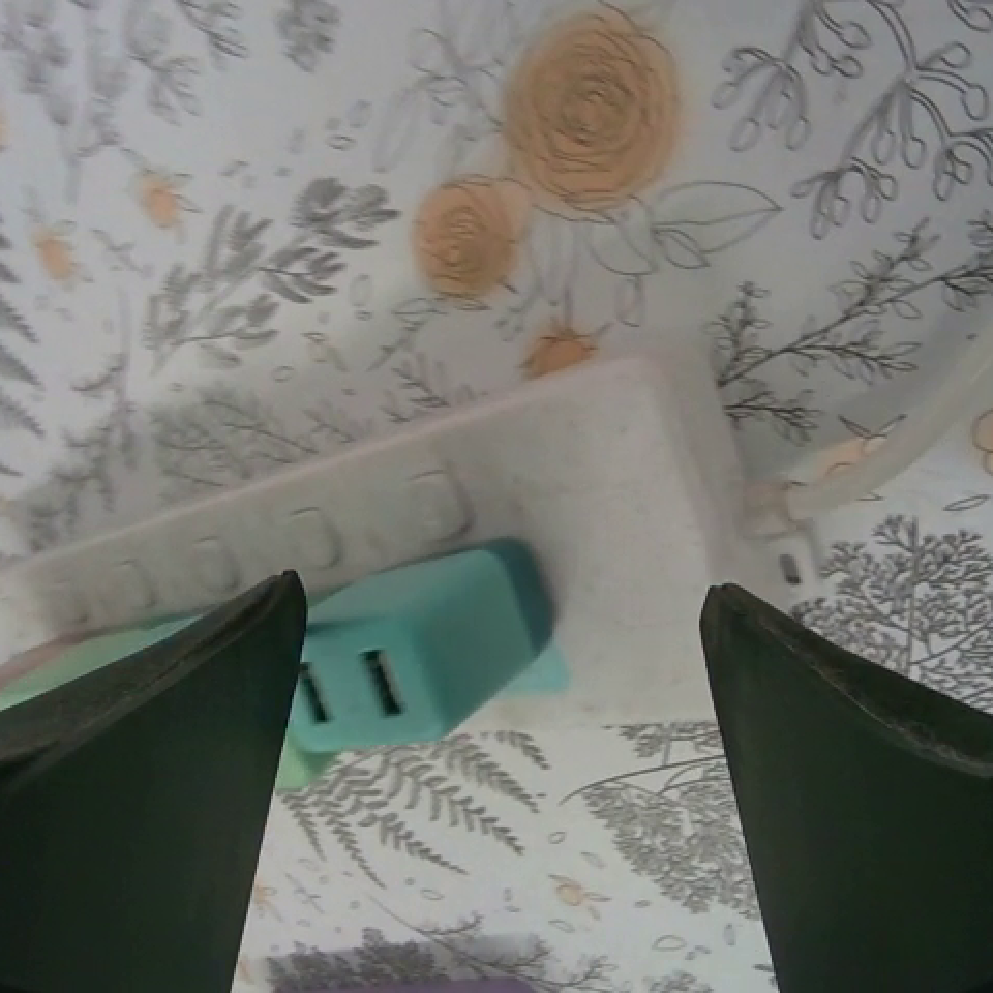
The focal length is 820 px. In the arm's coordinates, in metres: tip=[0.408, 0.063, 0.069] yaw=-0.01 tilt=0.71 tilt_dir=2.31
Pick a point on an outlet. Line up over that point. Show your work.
Outlet: pixel (600, 464)
Where the gripper would land: (566, 546)
Offset right in the image ≈ 0.007 m
Offset up in the image ≈ 0.020 m
Image right, in the arm's axes = (cos(yaw), sin(yaw)) = (cos(-0.01), sin(-0.01)) = (1.000, -0.010)
Image up, in the arm's axes = (-sin(yaw), cos(yaw)) = (0.010, 1.000)
Move = offset right × image right + offset up × image up = 0.007 × (1.000, -0.010) + 0.020 × (0.010, 1.000) = (0.007, 0.020) m
New position = tip + move = (0.408, 0.063) + (0.007, 0.020) = (0.415, 0.083) m
Distance to move = √(0.007² + 0.020²) = 0.021 m
Lined up before moving (within 0.02 m)? 0.021 ≥ 0.02, so no
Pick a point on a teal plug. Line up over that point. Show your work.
Teal plug: pixel (412, 646)
Where the gripper would land: (566, 546)
Offset right in the image ≈ -0.007 m
Offset up in the image ≈ -0.003 m
Image right, in the arm's axes = (cos(yaw), sin(yaw)) = (cos(-0.01), sin(-0.01)) = (1.000, -0.010)
Image up, in the arm's axes = (-sin(yaw), cos(yaw)) = (0.010, 1.000)
Move = offset right × image right + offset up × image up = -0.007 × (1.000, -0.010) + (-0.003) × (0.010, 1.000) = (-0.007, -0.003) m
New position = tip + move = (0.408, 0.063) + (-0.007, -0.003) = (0.401, 0.060) m
Distance to move = √((-0.007)² + (-0.003)²) = 0.008 m
Lined up before moving (within 0.02 m)? 0.008 < 0.02, so yes
